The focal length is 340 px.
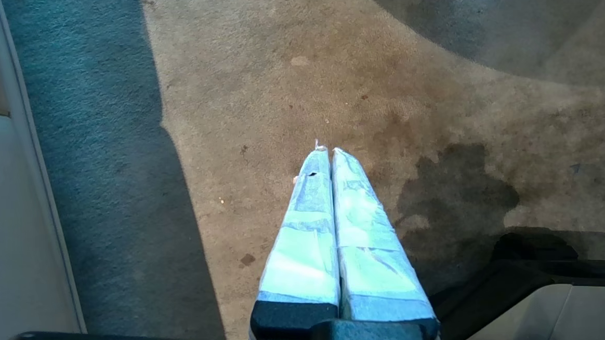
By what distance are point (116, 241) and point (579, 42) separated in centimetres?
84.7

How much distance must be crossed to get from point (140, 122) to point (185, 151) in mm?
93

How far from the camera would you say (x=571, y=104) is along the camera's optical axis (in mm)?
557

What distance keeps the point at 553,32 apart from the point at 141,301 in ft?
2.73

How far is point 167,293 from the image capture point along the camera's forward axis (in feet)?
1.91

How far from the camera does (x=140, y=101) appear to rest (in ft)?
1.88

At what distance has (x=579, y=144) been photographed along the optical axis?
55.8 centimetres

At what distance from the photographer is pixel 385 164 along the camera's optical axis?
22.31 inches

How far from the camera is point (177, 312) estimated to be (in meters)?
0.58

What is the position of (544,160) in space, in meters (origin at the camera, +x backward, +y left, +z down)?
(-0.560, -0.402, -0.016)

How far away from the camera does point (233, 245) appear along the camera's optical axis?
22.69 inches

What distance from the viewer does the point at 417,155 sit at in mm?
565

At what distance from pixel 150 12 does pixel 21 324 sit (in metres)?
0.49

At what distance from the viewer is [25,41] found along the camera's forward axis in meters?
0.57

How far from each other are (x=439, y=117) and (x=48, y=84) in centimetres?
67.1

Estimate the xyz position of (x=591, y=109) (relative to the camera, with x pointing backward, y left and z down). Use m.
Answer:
(-0.556, -0.474, -0.100)

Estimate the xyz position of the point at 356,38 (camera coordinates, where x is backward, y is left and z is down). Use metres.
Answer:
(-0.562, -0.089, -0.219)

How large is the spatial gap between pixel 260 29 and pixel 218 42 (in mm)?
73
